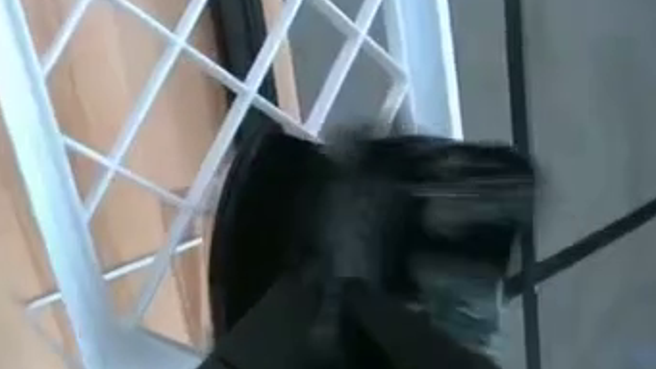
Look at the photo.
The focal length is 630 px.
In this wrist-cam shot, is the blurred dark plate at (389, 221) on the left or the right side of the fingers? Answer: right
